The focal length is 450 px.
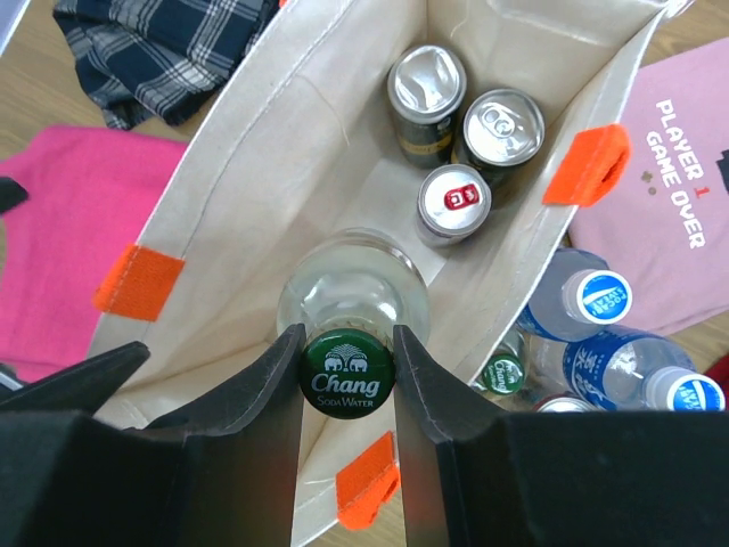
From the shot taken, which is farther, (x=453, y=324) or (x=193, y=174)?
(x=453, y=324)

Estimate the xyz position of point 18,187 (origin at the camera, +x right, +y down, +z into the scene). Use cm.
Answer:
(-14.6, -3.7, 18.5)

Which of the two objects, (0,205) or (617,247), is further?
(617,247)

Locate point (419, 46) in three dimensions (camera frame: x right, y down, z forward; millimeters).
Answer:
(37, -162, 313)

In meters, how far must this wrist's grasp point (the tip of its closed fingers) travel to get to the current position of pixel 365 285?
0.022

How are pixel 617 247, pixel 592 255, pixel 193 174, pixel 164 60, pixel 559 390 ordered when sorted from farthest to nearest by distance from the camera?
1. pixel 164 60
2. pixel 617 247
3. pixel 559 390
4. pixel 592 255
5. pixel 193 174

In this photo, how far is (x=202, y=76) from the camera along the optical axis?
45.8cm

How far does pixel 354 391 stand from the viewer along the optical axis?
90 mm

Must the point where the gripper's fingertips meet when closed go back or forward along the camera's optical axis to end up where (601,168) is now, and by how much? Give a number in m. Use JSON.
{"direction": "forward", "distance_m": 0.041}

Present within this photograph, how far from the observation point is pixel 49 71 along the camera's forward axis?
496mm

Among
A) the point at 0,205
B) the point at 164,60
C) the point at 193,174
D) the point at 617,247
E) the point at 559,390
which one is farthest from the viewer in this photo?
the point at 164,60

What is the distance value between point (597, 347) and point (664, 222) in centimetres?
19.1

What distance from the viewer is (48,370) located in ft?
1.458

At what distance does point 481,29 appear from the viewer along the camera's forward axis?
256mm

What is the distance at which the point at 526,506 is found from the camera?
1.22 inches

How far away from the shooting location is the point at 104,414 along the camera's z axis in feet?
0.798

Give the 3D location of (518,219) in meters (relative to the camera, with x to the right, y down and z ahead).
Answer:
(0.090, -0.034, 0.265)

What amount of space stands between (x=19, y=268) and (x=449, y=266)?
1.438ft

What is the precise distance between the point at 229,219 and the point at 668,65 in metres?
0.431

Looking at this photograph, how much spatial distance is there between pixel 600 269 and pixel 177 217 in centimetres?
24.3

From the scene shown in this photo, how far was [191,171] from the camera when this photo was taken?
23.5cm

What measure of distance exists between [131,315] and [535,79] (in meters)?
0.275

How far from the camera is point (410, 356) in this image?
115 mm

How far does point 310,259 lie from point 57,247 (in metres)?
0.409

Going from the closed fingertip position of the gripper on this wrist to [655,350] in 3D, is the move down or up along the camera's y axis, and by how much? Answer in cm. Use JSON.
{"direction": "down", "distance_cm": 2.6}

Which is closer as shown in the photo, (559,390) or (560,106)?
(560,106)

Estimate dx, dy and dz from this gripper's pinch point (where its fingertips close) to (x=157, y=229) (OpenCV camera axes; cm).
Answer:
(-10.4, -4.4, 8.4)
